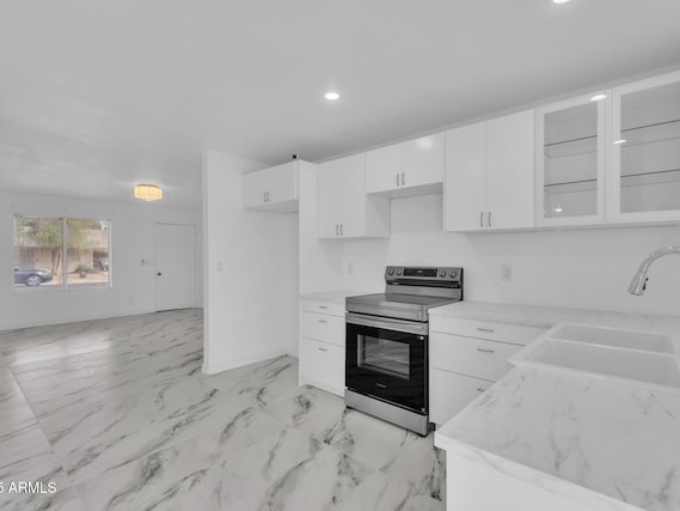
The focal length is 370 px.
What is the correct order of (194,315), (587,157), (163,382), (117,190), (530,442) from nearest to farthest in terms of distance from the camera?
(530,442) < (587,157) < (163,382) < (117,190) < (194,315)

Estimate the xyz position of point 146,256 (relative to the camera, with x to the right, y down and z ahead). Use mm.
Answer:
(-3942, 25, 7704)

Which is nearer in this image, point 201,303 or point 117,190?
point 117,190

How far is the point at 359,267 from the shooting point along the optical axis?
374cm

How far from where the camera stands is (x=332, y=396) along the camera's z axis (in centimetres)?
321

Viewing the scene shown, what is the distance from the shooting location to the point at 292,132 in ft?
10.9

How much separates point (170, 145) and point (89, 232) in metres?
4.51

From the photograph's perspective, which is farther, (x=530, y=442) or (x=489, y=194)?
(x=489, y=194)

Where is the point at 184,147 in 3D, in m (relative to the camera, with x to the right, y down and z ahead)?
(-1.58, -1.10, 3.85)

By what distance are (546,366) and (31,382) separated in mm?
4581

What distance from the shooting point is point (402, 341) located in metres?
2.66

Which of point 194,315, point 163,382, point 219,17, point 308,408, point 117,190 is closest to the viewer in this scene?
point 219,17

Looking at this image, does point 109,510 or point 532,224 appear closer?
point 109,510

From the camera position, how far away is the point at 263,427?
2.67m

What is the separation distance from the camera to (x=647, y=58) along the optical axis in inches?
80.6

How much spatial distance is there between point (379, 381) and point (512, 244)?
143 centimetres

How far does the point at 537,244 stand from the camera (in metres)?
2.62

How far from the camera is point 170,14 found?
5.80ft

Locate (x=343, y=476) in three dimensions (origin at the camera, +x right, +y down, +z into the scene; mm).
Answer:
(23, 1237, 2069)

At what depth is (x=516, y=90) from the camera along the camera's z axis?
246 centimetres

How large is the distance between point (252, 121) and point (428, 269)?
1913mm

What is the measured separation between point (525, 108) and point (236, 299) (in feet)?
10.7

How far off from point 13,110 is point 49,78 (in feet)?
2.79
